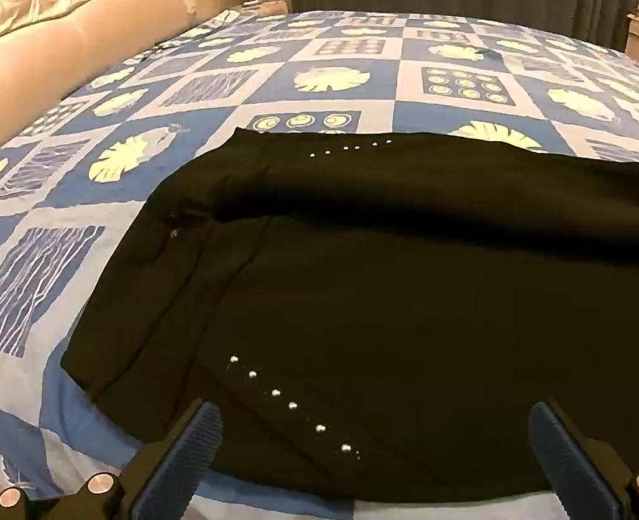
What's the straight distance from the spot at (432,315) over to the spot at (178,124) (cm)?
47.6 cm
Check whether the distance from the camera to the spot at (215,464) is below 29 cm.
yes
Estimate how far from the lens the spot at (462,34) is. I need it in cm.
94.8 cm
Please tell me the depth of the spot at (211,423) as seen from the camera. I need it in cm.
10.2 cm
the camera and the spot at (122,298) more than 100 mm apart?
yes
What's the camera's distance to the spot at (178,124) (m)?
0.519 m
